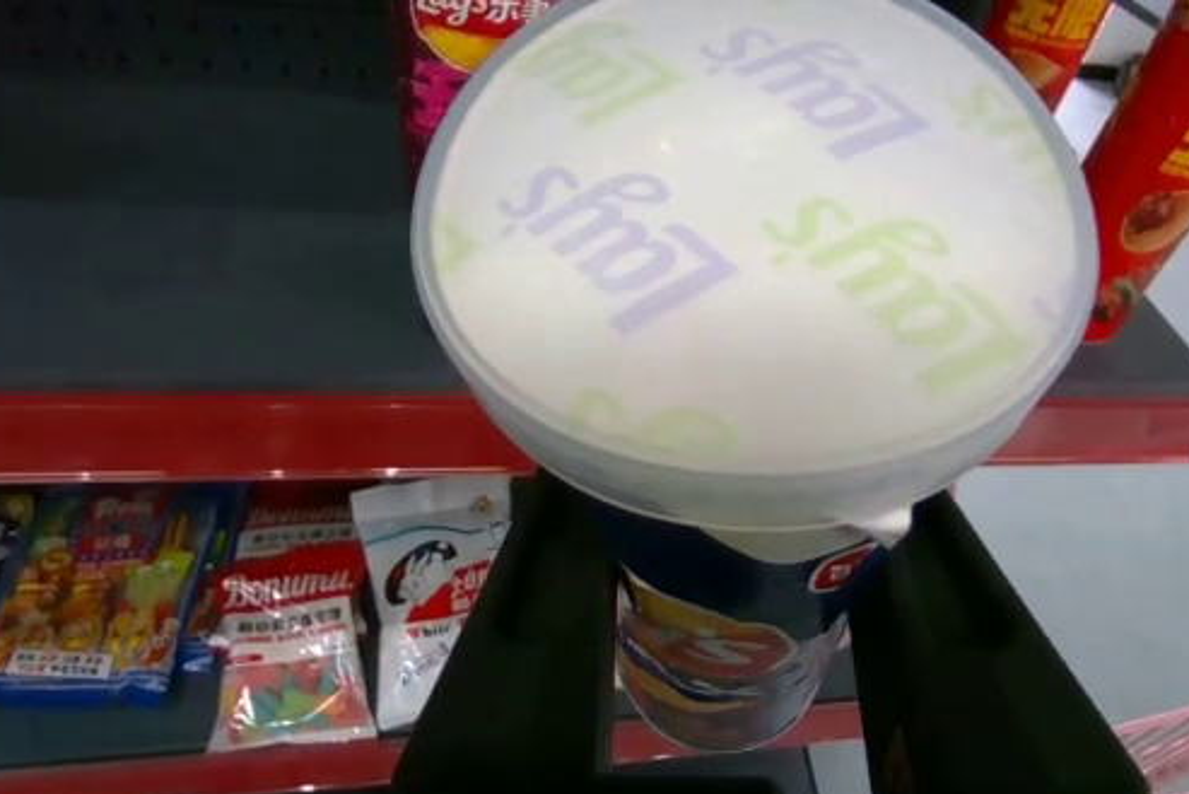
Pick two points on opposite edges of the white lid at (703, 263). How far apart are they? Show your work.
Physical size ≈ 6.3 cm
Endpoints: (416, 263), (1096, 263)
Apparent size = 1096 - 416 = 680 px
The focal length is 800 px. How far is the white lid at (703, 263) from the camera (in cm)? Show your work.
Depth = focal length × physical size / apparent size = 800 × 6.3 / 680 = 7.4 cm
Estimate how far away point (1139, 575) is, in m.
1.533
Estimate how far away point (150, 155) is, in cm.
46.2
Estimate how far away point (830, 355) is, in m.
0.068
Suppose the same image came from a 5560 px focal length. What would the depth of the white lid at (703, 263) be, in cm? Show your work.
Depth = focal length × physical size / apparent size = 5560 × 6.3 / 680 = 51.5 cm
